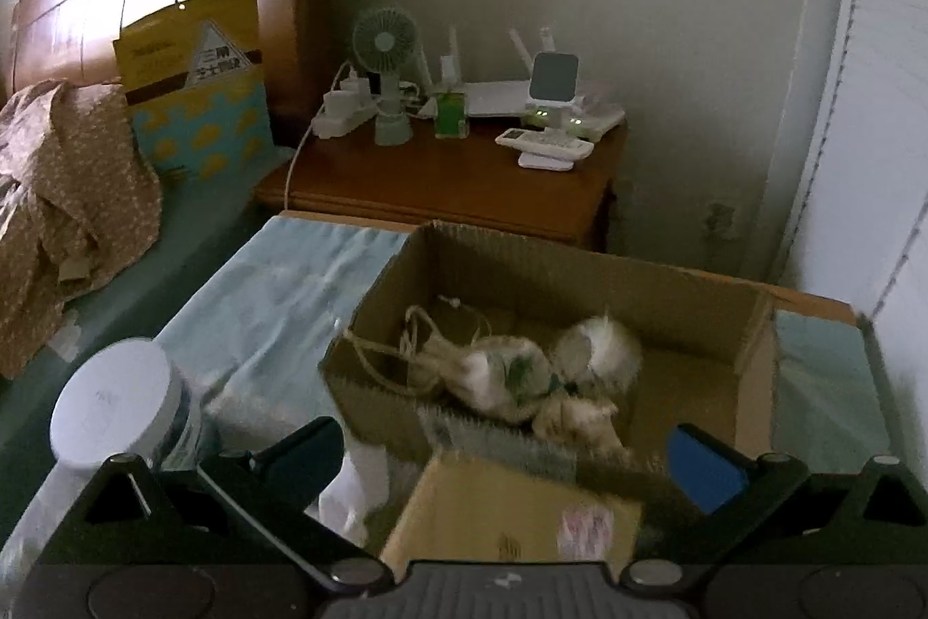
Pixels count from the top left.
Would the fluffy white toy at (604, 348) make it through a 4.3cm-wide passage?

No.

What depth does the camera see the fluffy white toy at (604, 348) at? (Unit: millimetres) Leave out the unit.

288

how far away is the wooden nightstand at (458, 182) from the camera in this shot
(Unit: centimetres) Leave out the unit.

62.9

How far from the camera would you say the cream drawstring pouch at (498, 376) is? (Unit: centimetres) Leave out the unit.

25.6

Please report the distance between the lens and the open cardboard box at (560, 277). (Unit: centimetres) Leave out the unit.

31.4

